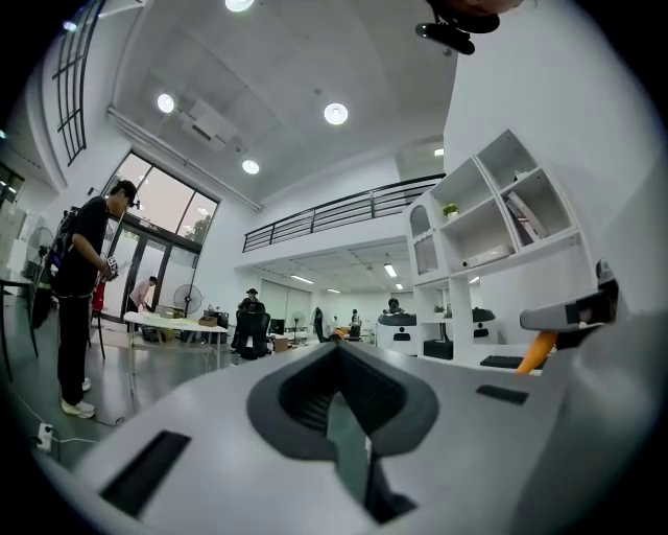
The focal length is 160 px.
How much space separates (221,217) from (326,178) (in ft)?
11.946

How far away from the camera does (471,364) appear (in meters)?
0.622

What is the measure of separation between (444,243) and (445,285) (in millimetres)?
290

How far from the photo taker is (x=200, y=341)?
10.119 ft

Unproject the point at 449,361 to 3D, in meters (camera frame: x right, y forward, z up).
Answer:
(0.652, 0.721, -0.552)

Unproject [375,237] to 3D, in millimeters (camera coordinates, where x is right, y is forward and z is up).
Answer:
(718, 2896, 534)

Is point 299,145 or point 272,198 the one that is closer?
point 299,145

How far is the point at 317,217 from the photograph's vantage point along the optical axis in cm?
393.6

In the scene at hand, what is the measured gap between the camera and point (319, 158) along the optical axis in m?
4.321

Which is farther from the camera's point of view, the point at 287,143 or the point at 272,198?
the point at 272,198

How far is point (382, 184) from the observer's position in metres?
3.515

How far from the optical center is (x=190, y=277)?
11.606 feet

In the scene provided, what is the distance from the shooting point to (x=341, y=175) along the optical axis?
4240 millimetres

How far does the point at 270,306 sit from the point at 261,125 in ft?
19.480

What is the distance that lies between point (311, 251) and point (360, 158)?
9.825 ft

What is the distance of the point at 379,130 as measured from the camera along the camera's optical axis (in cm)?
334.6

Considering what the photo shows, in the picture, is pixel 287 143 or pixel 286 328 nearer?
pixel 287 143

